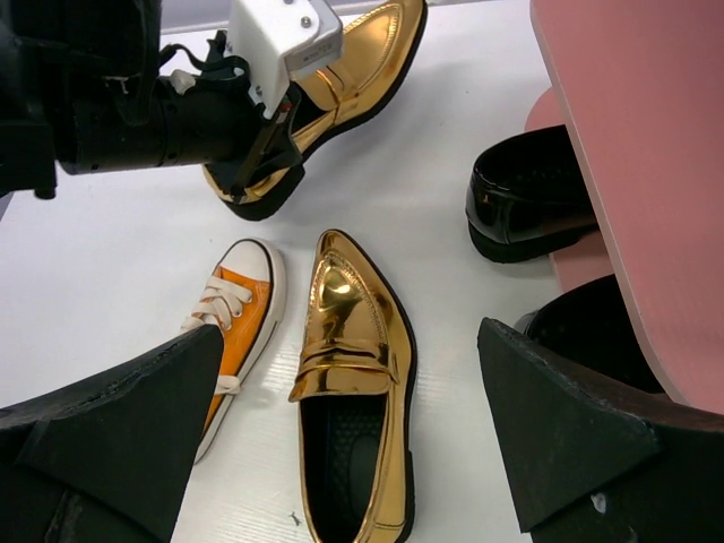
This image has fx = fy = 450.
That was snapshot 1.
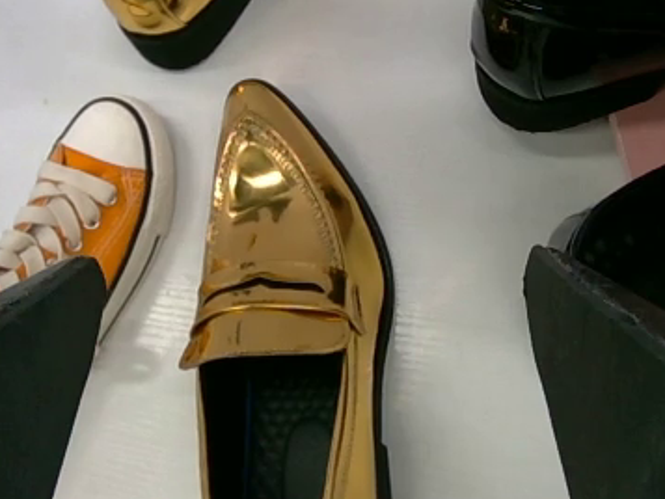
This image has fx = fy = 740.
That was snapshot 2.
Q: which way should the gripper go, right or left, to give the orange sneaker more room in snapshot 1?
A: Right
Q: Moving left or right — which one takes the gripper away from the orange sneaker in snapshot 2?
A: Right
